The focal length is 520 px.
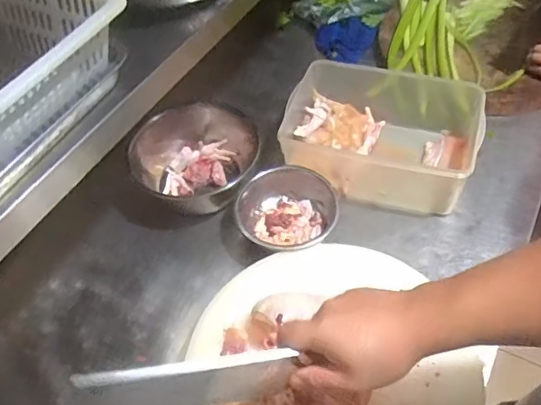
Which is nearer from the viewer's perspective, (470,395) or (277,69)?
(470,395)

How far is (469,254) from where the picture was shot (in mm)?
825

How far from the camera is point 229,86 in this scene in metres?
1.043

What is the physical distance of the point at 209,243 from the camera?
866 millimetres

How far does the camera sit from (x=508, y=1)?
1166 mm

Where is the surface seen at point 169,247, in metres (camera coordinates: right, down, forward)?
(-0.170, 0.075, 0.878)

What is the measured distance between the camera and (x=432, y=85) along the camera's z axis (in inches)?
36.11

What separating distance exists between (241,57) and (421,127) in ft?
1.297

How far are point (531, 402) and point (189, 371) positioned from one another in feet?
0.882

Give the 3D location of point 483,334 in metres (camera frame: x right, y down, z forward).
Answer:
(0.178, 0.110, 0.427)

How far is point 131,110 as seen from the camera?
3.016 ft

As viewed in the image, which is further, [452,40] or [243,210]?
[452,40]

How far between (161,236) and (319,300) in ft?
1.071

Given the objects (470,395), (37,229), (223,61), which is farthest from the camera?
(223,61)

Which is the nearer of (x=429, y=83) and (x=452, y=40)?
(x=429, y=83)

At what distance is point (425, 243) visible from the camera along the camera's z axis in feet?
2.746

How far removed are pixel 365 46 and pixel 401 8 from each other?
0.401ft

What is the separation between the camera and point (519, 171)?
35.82 inches

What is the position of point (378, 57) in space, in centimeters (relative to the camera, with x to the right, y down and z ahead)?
(24.4, -32.6, 116.8)

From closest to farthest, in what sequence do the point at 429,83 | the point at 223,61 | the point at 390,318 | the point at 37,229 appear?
the point at 390,318, the point at 37,229, the point at 429,83, the point at 223,61

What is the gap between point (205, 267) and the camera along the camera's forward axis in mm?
845

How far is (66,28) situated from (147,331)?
1.433ft

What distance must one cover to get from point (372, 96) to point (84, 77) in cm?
57.9
